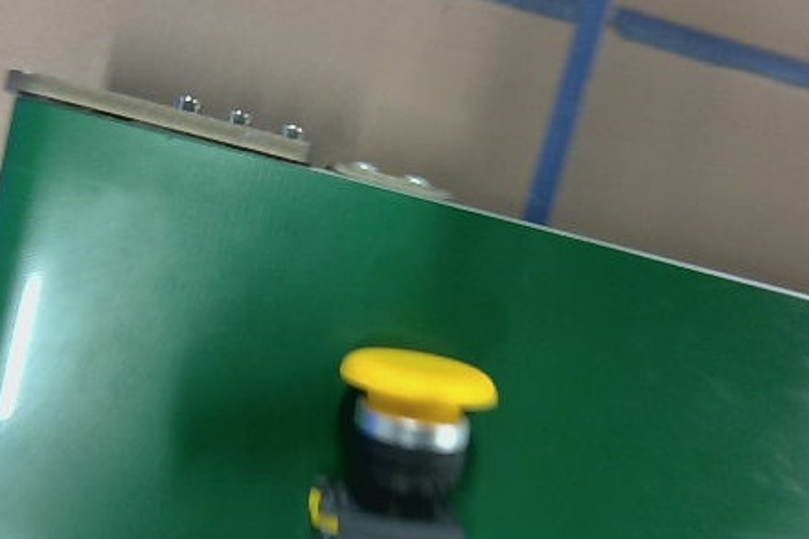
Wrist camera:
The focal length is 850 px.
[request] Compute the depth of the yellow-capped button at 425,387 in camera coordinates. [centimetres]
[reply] 22.1 centimetres.
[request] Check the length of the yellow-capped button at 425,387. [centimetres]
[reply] 4.3 centimetres.
